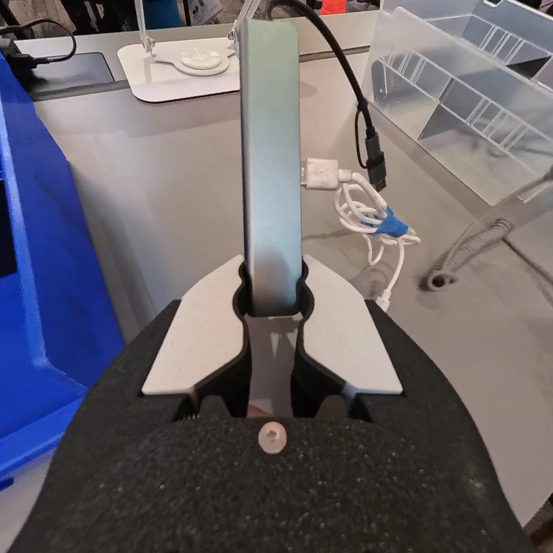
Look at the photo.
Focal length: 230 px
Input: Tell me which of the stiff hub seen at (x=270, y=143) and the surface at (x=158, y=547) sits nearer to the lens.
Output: The surface at (x=158, y=547)
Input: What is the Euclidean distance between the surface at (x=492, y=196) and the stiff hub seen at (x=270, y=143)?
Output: 31.0 centimetres
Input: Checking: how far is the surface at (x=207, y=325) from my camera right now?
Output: 8.1 centimetres
